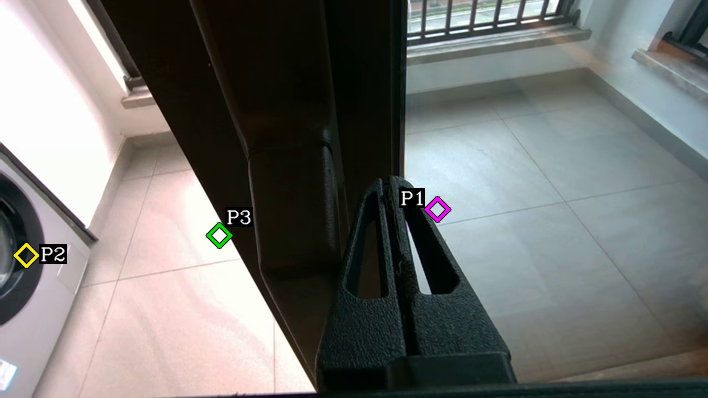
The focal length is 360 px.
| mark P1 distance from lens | 144 centimetres |
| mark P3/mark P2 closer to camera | mark P2 |
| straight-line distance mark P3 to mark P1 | 86 centimetres |
